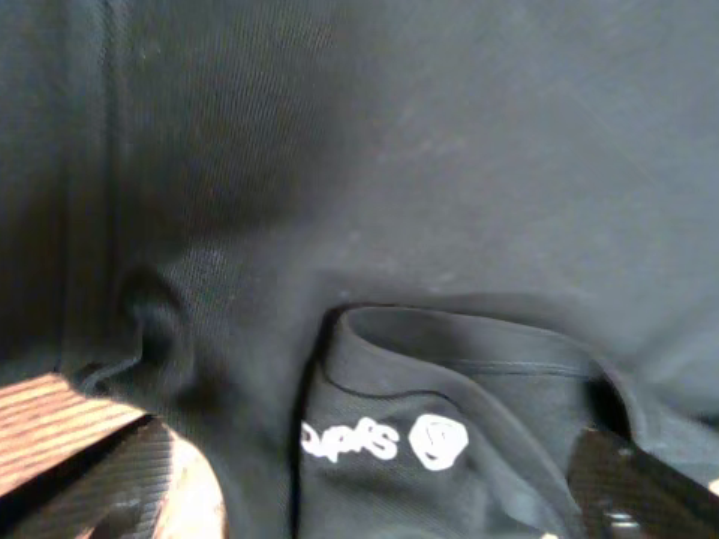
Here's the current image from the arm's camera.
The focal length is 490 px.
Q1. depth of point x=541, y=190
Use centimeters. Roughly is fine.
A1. 14

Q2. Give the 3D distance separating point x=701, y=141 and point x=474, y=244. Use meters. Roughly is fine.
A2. 0.08

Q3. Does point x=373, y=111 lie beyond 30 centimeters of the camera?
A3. No

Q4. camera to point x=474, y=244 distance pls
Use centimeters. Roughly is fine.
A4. 14

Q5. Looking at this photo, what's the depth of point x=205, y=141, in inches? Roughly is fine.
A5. 5

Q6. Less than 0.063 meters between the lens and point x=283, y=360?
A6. No

